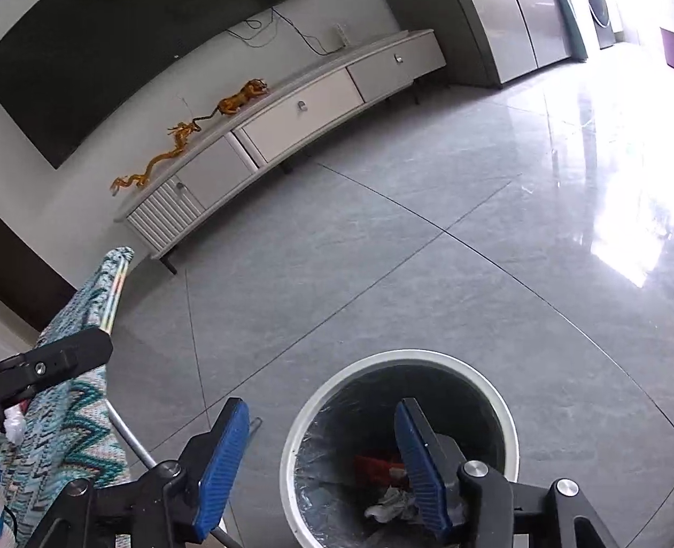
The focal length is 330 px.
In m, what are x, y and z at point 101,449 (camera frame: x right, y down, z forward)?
(-0.186, 0.131, 0.182)

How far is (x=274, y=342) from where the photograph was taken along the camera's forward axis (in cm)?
84.4

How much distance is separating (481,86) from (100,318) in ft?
6.12

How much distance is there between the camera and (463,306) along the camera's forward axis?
26.56 inches

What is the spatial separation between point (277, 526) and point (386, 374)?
42.6 cm

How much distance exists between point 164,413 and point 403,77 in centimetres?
178.7

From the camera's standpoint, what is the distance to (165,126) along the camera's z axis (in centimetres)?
134.6

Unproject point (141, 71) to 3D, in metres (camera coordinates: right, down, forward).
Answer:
(-0.880, -0.997, 1.128)

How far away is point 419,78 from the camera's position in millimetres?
1651

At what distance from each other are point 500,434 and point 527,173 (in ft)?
2.93

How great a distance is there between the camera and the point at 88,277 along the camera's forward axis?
1486mm

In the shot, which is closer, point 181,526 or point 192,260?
point 181,526

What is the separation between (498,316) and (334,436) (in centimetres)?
43.4

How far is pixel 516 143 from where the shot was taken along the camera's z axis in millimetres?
1003

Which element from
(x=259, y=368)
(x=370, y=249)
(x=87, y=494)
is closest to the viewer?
(x=87, y=494)

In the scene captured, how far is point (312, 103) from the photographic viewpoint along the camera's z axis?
136.3 cm

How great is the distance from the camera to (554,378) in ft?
1.59

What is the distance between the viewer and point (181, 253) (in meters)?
1.53

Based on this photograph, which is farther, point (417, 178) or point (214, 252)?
point (214, 252)

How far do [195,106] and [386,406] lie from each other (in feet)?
5.23

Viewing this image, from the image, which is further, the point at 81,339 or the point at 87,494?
the point at 81,339

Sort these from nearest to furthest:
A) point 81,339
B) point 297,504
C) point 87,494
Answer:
point 87,494
point 81,339
point 297,504

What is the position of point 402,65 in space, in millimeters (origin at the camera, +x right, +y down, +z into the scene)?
(340, -1080, 1417)
